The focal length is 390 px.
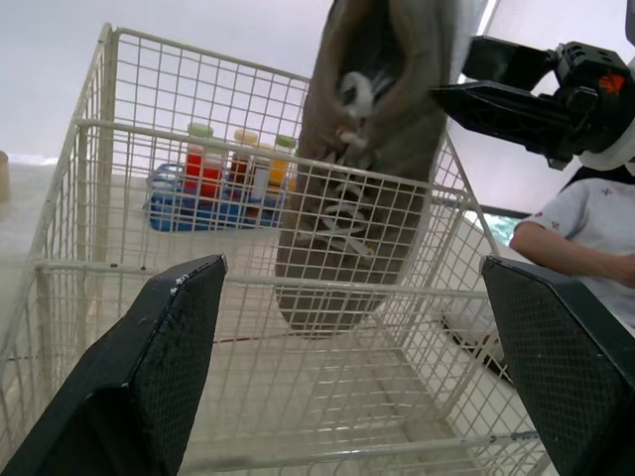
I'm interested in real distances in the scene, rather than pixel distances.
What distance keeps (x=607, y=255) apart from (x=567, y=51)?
79.4 cm

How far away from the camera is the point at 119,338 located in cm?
6.2

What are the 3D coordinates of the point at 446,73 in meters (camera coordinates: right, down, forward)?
(0.073, -0.094, 0.222)

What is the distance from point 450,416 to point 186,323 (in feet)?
1.016

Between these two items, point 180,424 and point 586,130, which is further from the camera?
point 586,130

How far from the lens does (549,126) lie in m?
0.220

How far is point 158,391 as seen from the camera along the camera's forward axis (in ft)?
0.204

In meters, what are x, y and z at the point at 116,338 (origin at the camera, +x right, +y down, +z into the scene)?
(-0.033, 0.016, 0.062)

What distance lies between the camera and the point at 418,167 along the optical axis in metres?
0.254

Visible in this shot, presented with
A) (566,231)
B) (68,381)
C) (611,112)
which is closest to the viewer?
(68,381)

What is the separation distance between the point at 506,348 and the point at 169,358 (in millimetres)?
73

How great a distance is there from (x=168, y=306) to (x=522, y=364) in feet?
0.236

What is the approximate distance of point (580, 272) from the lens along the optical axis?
2.856 ft

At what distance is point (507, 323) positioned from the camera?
9.0 centimetres

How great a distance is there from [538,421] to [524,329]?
0.059 ft

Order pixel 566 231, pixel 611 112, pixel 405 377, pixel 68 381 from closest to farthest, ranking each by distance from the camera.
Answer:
pixel 68 381 → pixel 611 112 → pixel 405 377 → pixel 566 231

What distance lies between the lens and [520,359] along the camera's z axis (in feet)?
0.270

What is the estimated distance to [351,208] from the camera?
0.269 m

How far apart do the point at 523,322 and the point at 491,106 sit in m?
0.176

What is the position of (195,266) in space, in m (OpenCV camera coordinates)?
(-0.027, 0.006, 0.085)

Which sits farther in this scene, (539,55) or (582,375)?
(539,55)

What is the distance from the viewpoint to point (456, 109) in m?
0.230

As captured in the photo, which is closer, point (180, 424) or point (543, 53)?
point (180, 424)
